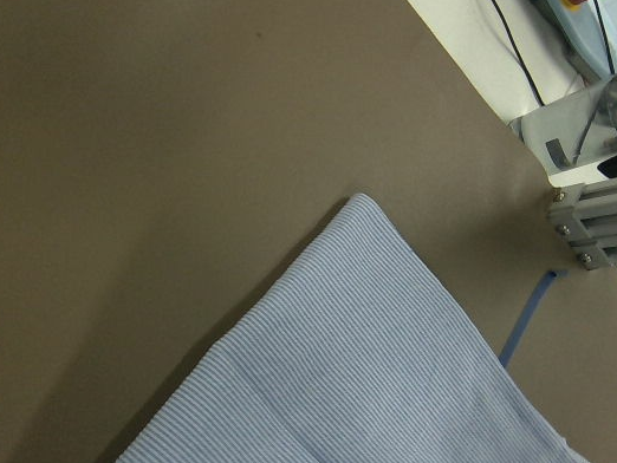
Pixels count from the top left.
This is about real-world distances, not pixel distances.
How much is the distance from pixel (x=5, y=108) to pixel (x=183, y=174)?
Close to 9.0 centimetres.
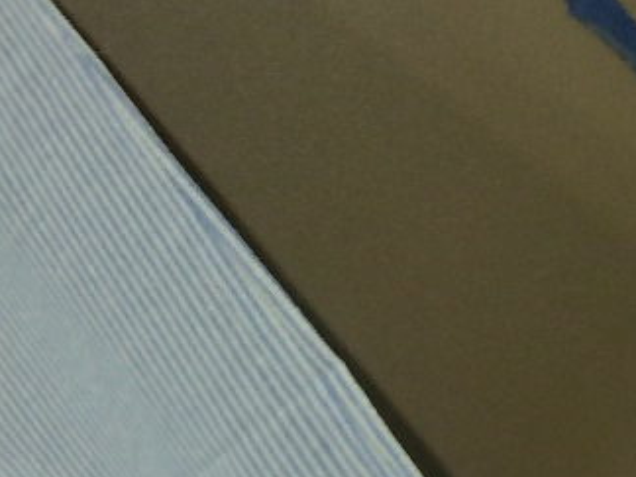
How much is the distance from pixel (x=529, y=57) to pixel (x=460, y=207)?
Close to 3.6 centimetres.
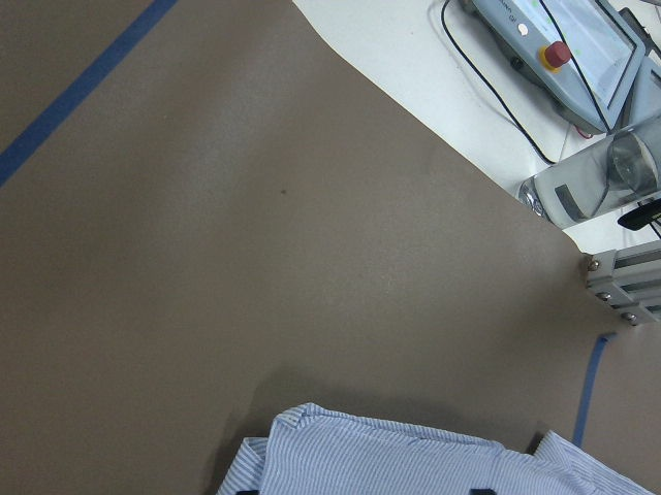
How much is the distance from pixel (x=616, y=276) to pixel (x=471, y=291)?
Close to 12.3 centimetres.
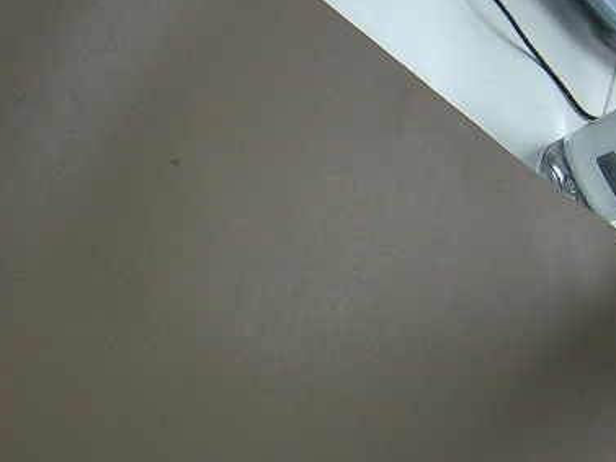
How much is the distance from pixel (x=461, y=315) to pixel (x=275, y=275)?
Close to 9.6 centimetres.
